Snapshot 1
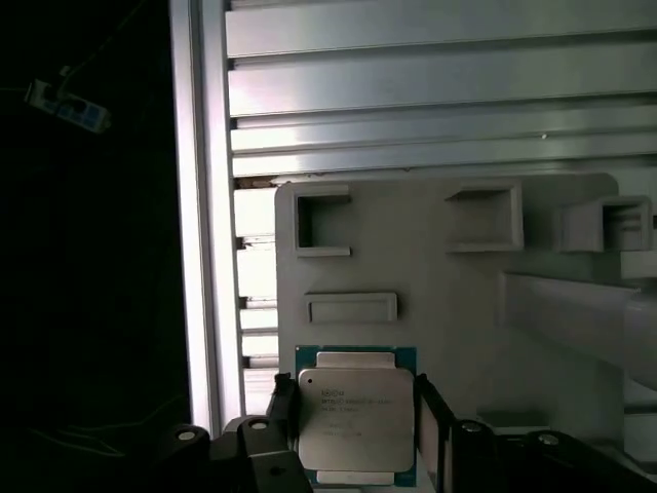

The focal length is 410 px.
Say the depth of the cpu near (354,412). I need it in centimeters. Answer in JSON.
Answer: {"result_cm": 14.8}
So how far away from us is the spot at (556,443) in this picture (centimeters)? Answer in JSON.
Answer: {"result_cm": 10.4}
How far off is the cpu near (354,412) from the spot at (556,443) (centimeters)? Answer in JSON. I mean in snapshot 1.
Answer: {"result_cm": 6.7}
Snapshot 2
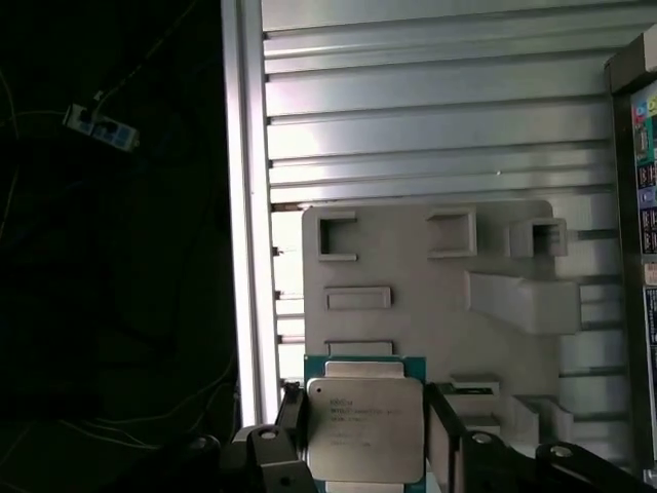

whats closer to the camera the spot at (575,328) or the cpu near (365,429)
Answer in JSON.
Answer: {"result": "cpu near (365,429)"}
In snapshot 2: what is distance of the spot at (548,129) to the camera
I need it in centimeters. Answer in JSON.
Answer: {"result_cm": 35.4}
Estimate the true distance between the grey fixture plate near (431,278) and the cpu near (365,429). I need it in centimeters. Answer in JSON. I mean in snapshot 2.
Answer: {"result_cm": 22.8}
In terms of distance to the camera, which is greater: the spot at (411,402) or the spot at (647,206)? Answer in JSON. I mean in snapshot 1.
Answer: {"result": "spot at (647,206)"}
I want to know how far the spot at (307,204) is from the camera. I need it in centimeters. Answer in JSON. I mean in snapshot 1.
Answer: {"result_cm": 24.9}
